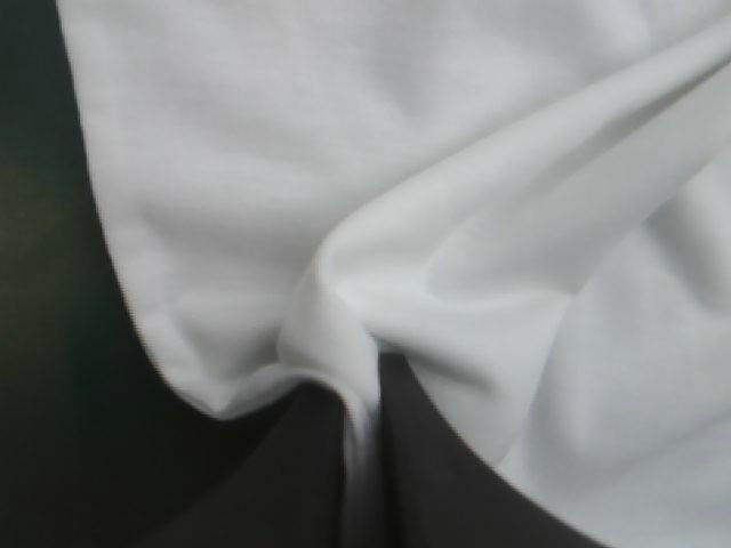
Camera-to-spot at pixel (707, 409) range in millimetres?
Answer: About 127 mm
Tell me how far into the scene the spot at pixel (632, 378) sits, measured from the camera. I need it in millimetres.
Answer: About 127 mm
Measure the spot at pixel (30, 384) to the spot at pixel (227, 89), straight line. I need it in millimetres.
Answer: About 74 mm
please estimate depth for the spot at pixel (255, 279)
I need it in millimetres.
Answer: About 116 mm
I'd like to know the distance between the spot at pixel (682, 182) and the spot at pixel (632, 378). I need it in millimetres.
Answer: About 44 mm
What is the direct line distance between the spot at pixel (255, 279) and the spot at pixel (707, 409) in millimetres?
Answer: About 104 mm
